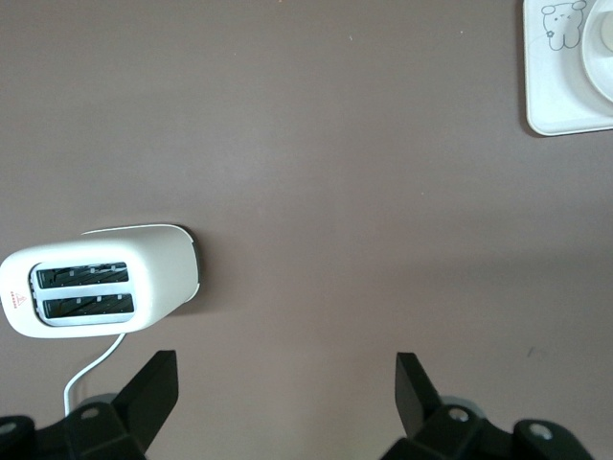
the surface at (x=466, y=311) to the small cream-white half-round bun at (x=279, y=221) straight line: No small cream-white half-round bun in this image.
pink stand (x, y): Can't see any pink stand.
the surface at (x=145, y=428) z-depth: 12.6 centimetres.
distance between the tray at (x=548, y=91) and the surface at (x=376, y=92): 25.3 centimetres.
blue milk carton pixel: No blue milk carton in this image.
